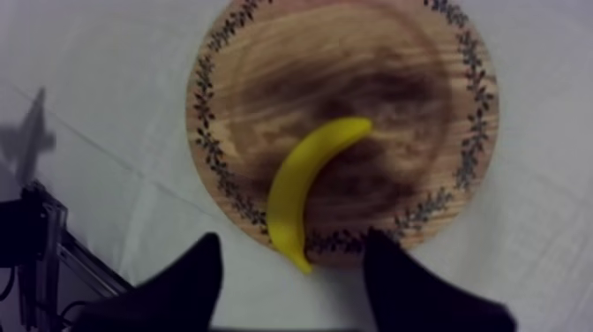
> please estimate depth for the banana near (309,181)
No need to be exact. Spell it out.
Twenty-nine centimetres
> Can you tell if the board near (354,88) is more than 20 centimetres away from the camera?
Yes
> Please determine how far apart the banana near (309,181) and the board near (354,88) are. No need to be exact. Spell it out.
Ten centimetres
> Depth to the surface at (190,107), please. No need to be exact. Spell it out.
Thirty-three centimetres
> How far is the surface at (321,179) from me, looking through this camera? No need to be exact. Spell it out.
Thirty-two centimetres
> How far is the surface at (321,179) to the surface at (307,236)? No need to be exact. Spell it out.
Five centimetres
